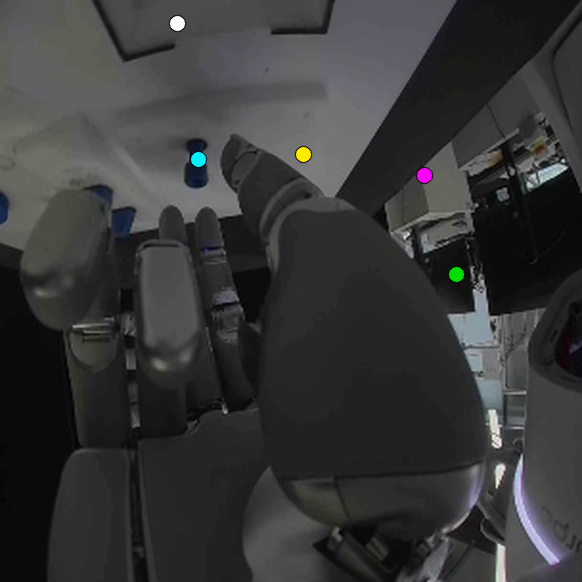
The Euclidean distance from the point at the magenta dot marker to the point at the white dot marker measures 57.8 in.
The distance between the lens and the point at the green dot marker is 52.9 in.
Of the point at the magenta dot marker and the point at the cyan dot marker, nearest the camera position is the point at the cyan dot marker.
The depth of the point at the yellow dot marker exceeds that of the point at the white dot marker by 4.5 in.
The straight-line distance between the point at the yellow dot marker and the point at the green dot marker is 59.8 in.
